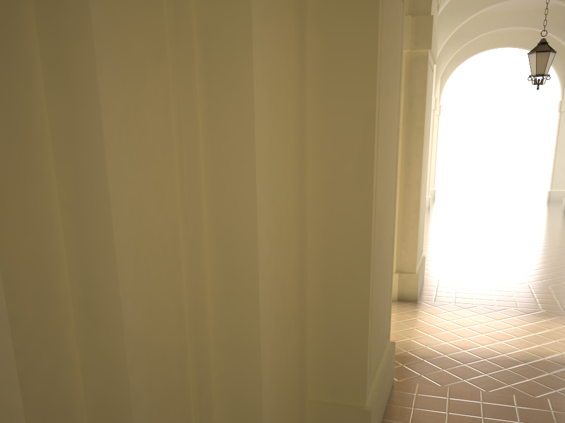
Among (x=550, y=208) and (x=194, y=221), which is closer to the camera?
(x=194, y=221)

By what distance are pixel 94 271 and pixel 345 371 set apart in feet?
7.28

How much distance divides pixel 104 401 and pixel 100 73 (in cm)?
141

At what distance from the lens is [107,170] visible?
2164mm

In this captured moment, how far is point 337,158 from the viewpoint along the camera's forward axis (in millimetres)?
3651

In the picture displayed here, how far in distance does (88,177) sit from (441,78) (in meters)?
23.2

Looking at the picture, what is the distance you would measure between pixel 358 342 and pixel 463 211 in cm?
1676

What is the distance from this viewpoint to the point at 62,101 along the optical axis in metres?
2.19

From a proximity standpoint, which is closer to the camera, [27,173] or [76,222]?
[27,173]

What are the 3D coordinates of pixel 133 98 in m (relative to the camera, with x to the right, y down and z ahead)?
(-0.63, -0.47, 2.35)

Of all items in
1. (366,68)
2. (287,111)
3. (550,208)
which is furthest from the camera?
(550,208)

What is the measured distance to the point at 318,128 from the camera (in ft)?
12.0

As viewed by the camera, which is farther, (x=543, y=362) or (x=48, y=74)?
(x=543, y=362)

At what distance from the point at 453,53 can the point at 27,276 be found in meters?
19.7

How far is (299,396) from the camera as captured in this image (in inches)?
145

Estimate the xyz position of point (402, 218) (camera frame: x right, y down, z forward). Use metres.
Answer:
(1.80, 0.11, 8.00)

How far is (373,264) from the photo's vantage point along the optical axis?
3.80 m

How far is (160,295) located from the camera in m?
2.53

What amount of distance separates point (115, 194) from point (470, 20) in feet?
64.4

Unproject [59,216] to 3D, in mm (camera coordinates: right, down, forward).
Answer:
(-940, 22, 2261)

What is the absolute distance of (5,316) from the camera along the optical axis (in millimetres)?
1978

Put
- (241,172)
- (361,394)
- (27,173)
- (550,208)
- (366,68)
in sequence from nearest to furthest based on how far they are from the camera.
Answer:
(27,173), (241,172), (366,68), (361,394), (550,208)

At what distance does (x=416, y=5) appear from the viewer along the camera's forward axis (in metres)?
7.66
